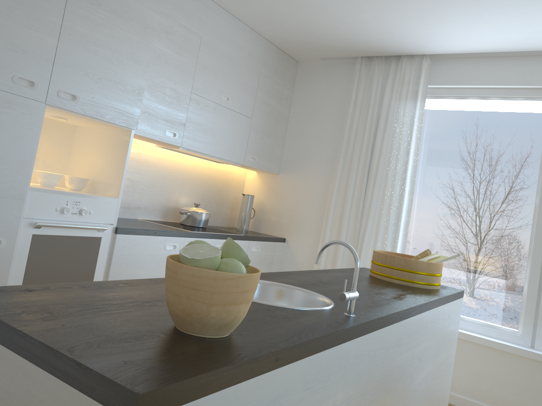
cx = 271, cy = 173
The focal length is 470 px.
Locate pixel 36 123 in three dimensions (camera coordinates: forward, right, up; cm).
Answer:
(233, -117, 25)

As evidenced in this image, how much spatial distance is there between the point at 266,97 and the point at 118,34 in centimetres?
185

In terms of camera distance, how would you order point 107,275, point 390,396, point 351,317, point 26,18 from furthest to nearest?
1. point 107,275
2. point 26,18
3. point 390,396
4. point 351,317

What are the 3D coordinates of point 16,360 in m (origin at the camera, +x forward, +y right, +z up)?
(0.80, -0.44, -0.32)

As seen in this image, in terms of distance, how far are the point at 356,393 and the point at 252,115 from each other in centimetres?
307

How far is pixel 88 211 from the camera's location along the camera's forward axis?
2.65 metres

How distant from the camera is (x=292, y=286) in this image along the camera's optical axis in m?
1.74

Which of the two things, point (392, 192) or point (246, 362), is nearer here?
point (246, 362)

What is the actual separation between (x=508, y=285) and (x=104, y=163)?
119 inches

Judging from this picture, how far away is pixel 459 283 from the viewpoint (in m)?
3.70

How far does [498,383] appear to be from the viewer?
133 inches

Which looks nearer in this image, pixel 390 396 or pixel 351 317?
pixel 351 317

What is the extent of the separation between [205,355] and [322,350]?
0.39 meters

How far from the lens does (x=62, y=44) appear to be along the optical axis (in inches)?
94.5

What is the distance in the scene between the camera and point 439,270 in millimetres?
2471

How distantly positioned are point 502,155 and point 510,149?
0.07 m

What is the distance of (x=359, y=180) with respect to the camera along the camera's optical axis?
411 centimetres

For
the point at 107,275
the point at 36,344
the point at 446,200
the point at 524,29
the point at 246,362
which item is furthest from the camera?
the point at 446,200

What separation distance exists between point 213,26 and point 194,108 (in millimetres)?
657

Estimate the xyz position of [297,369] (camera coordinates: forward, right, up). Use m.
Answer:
(1.03, 0.06, -0.43)

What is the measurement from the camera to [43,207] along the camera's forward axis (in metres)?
2.43

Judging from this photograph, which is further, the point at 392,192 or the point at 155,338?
the point at 392,192

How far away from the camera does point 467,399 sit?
346 centimetres
